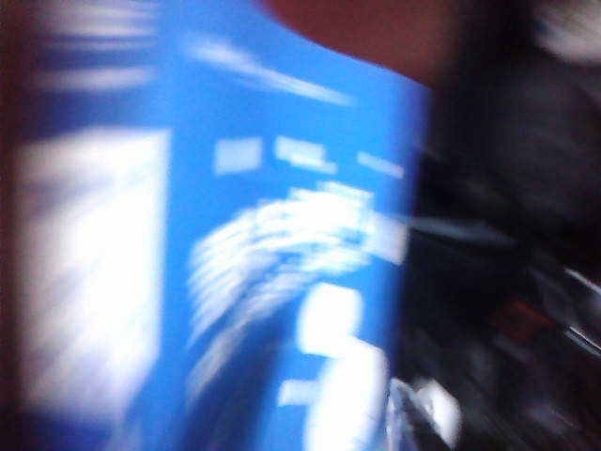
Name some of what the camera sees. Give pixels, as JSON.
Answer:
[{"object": "blue book", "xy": [273, 283]}]

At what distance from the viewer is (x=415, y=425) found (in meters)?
0.081

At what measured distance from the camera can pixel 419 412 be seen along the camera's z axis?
0.275 feet
